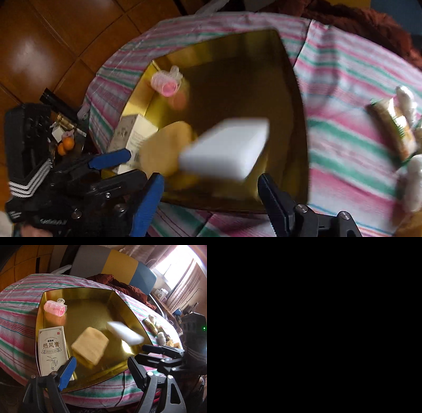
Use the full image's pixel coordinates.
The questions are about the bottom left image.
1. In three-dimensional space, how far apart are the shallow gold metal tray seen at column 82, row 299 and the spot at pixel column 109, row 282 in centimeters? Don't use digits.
forty-one centimetres
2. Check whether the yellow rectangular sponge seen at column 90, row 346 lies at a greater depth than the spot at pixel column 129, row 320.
no
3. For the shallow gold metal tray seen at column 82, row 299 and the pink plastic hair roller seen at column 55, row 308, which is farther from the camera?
the shallow gold metal tray
